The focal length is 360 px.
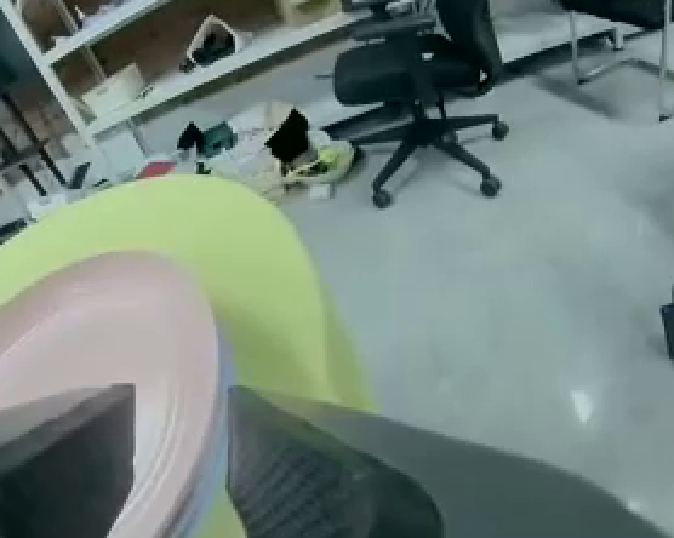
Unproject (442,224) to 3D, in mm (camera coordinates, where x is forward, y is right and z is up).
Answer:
(1281, 351, 141)

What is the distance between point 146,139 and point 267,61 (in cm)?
94.9

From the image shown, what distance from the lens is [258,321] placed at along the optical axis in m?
0.244

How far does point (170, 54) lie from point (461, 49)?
161.0 cm

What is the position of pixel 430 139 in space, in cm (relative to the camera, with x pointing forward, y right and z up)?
(143.3, 37.8, 48.1)

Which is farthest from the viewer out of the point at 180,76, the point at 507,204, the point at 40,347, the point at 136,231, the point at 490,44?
the point at 180,76

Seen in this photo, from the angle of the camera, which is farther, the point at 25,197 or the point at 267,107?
the point at 25,197

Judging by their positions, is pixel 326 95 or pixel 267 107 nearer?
pixel 267 107

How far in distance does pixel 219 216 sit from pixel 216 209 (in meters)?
0.016

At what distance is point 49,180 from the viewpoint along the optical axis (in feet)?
6.576

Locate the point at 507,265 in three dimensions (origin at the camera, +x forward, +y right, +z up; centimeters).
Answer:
(111.0, 49.2, 0.2)

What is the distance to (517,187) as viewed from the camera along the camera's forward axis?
1.310 meters

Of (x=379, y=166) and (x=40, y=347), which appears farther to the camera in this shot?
(x=379, y=166)

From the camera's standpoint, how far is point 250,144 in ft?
5.522

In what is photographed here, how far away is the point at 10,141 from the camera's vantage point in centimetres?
157.9

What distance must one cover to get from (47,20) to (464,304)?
250.2 centimetres

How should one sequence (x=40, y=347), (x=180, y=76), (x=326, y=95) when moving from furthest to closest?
(x=326, y=95) > (x=180, y=76) > (x=40, y=347)

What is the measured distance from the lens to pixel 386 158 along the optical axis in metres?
1.611

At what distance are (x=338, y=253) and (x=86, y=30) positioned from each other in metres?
1.441

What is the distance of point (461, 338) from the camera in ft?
3.242

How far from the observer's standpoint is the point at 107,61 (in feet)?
5.562

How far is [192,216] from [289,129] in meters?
1.429

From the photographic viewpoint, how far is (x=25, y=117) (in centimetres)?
174.5
